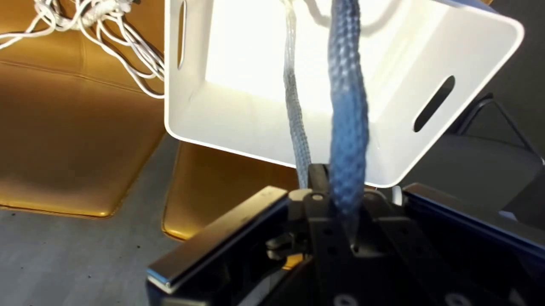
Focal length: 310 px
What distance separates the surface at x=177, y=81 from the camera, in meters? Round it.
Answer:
0.46 metres
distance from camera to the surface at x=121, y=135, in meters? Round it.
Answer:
0.55 metres
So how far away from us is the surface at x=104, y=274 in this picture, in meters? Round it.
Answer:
0.54 metres
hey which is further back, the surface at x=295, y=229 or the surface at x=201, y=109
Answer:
the surface at x=201, y=109
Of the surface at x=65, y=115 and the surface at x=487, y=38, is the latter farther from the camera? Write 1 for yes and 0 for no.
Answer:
0
